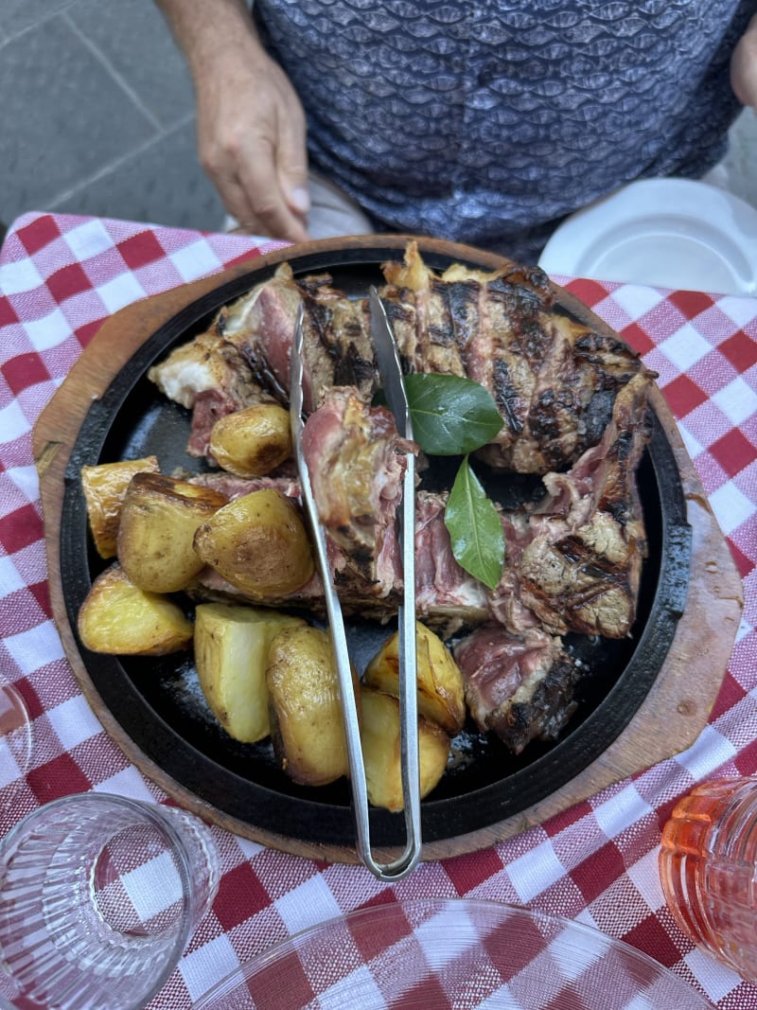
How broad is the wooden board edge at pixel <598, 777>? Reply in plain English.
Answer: Best guess: 31.5 cm.
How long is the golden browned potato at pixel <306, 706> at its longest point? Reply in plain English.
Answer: 7.3 cm.
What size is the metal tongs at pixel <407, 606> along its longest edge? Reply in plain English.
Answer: It's 26.8 cm long.
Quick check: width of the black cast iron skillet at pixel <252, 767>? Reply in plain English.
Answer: Something like 30.5 cm.
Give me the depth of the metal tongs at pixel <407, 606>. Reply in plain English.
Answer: Roughly 54.7 cm from the viewpoint.
